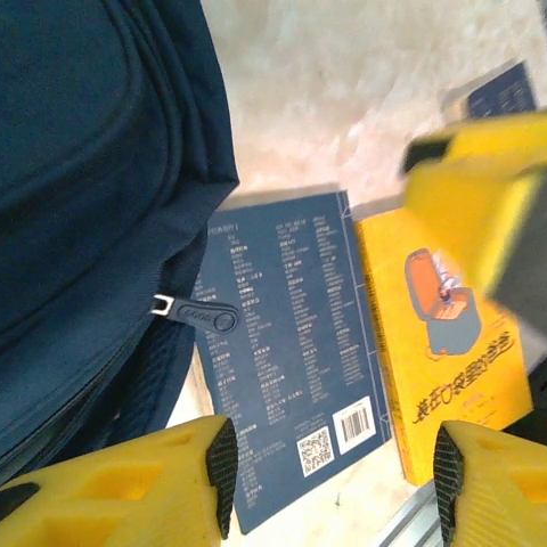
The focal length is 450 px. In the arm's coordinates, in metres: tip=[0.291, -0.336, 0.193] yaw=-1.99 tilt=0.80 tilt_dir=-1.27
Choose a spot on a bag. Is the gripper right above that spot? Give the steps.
Bag: at (105, 168)
Going straight down, the gripper lands at: (176, 371)
Error right in the picture ≈ -0.027 m
Error up in the picture ≈ 0.077 m
Picture right, in the arm's axes = (cos(yaw), sin(yaw)) = (cos(-1.99), sin(-1.99)) = (-0.407, -0.913)
Picture up, in the arm's axes = (-sin(yaw), cos(yaw)) = (0.913, -0.407)
Move = error right × picture right + error up × picture up = -0.027 × (-0.407, -0.913) + 0.077 × (0.913, -0.407) = (0.081, -0.007) m
New position = tip + move = (0.291, -0.336) + (0.081, -0.007) = (0.372, -0.343) m
Distance to move = √(0.081² + (-0.007)²) = 0.081 m
Lined up (within 0.02 m)? 0.081 ≥ 0.02, so no
